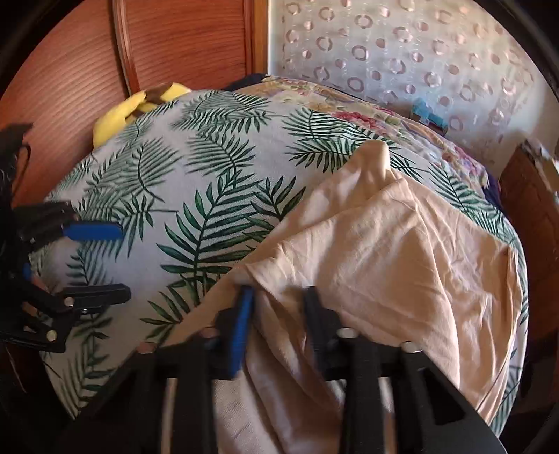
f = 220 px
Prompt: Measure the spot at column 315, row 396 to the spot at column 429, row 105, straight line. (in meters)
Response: 1.865 m.

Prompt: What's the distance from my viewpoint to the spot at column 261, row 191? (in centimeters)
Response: 17.6 cm.

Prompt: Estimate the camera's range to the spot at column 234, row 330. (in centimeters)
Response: 7.8 cm.

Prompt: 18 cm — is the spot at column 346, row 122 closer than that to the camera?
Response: No.

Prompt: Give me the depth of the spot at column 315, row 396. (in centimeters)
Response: 8.8 cm.

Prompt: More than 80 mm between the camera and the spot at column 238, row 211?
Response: Yes.

